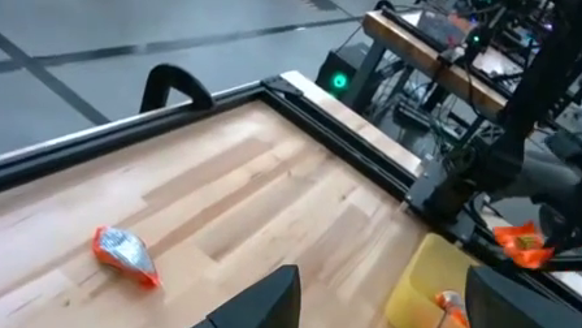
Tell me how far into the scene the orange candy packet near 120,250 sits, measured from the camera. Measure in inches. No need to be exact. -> 15
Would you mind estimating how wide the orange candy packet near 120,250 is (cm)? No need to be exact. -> 3
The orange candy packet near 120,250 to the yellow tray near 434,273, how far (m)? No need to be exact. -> 0.35
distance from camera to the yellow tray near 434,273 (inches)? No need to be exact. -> 21
